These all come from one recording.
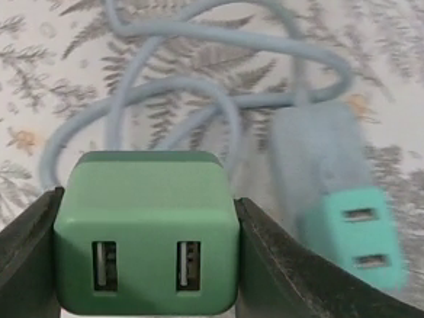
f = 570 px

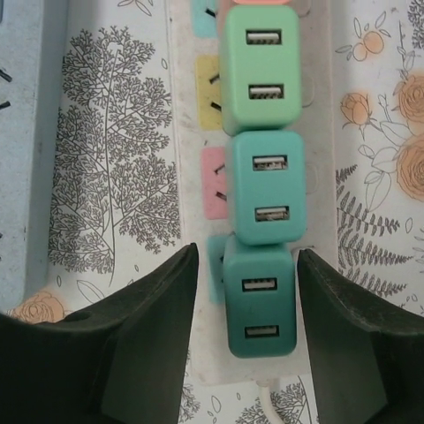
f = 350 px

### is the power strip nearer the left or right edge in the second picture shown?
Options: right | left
left

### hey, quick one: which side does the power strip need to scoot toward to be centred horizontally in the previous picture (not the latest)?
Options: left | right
left

